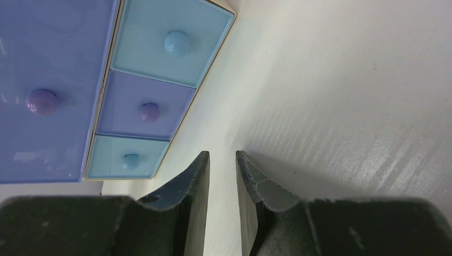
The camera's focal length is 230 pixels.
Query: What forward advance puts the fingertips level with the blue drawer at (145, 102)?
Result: About 7.1 cm
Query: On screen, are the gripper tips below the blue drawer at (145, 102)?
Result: Yes
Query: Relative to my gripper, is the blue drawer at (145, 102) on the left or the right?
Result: Left
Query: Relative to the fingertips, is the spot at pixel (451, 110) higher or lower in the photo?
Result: Higher
